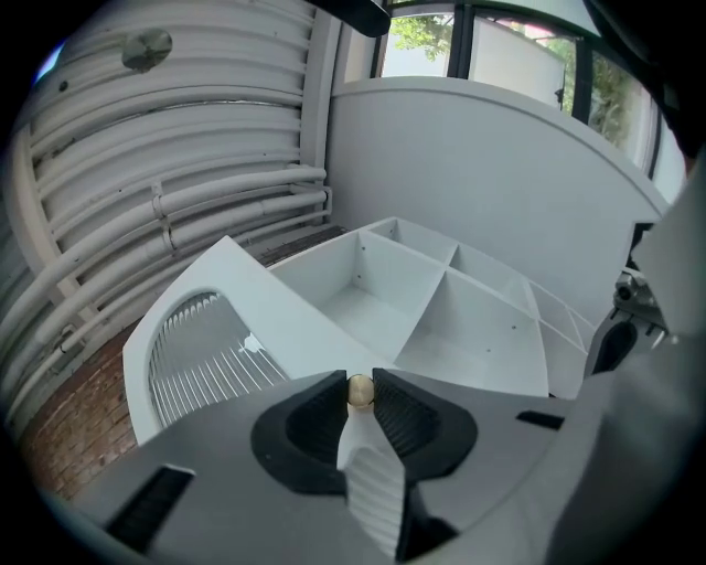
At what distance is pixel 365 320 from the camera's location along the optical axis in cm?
57.7

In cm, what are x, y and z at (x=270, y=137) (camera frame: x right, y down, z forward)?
(-62.4, -107.4, 91.5)

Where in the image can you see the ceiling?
(220, 43)

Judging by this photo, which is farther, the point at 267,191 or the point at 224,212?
the point at 267,191

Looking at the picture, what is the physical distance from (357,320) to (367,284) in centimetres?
16.2

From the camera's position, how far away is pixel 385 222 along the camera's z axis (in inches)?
27.24

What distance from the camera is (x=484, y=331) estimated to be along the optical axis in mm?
445

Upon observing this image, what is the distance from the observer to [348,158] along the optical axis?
106.4 centimetres

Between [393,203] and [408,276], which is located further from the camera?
[393,203]

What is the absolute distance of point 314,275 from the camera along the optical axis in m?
0.490

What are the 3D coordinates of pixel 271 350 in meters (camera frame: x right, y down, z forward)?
(-0.074, 0.060, 0.133)

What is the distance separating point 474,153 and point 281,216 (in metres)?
1.325

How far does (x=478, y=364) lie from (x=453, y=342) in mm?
118

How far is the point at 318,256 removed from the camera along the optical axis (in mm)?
467

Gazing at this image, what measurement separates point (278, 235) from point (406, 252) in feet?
3.176

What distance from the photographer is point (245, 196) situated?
100.7 cm

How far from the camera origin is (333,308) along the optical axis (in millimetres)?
600

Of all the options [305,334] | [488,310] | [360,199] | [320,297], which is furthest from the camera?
[360,199]
